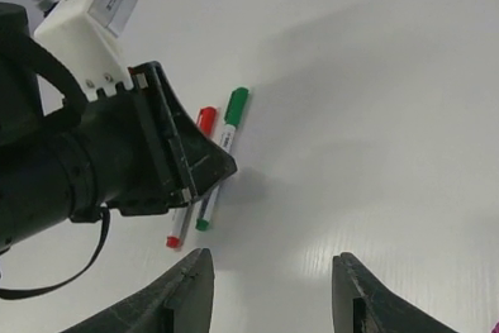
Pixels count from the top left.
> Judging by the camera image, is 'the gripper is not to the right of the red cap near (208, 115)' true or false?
False
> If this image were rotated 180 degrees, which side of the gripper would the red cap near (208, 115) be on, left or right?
Right
